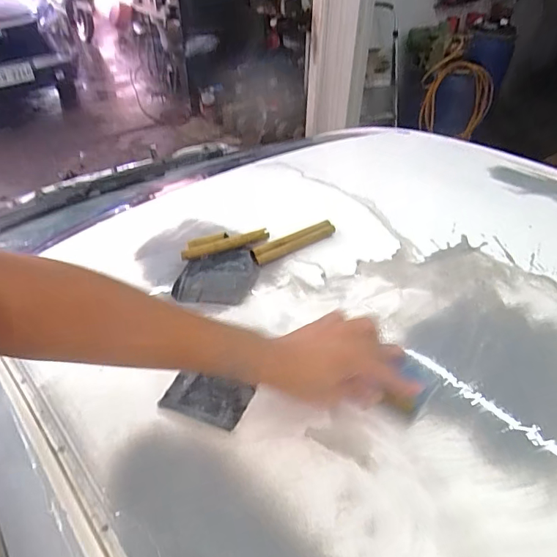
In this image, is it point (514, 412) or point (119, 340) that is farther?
point (514, 412)

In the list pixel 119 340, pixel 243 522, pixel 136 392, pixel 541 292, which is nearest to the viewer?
pixel 119 340

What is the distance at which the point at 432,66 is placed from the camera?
8.453ft

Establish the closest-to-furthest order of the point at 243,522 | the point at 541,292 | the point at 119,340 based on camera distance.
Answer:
the point at 119,340 < the point at 243,522 < the point at 541,292

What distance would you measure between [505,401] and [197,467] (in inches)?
12.49

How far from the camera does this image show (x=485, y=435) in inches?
16.94

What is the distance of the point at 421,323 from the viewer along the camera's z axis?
54.2 centimetres

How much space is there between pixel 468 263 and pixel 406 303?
0.13 metres

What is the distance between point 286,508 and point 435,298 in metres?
0.32

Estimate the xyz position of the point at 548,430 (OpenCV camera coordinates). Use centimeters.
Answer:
(26.3, 14.8, 42.9)

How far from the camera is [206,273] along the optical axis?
2.102 feet

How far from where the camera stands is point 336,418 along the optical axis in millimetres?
448

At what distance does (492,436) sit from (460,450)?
37mm

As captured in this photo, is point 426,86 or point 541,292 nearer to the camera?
point 541,292

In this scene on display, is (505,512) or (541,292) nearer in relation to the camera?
(505,512)

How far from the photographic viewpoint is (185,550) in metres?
0.38

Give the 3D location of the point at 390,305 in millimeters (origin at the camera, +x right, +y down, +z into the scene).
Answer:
(144, 34, 566)

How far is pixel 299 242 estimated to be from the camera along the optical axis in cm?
66.4

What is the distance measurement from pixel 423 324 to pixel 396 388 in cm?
13.3

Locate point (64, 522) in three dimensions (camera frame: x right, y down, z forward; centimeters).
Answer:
(-19.4, 22.1, 40.0)

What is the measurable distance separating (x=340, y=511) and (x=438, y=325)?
0.825 feet

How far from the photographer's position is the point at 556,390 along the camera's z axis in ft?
1.50

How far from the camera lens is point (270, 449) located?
42.9 cm
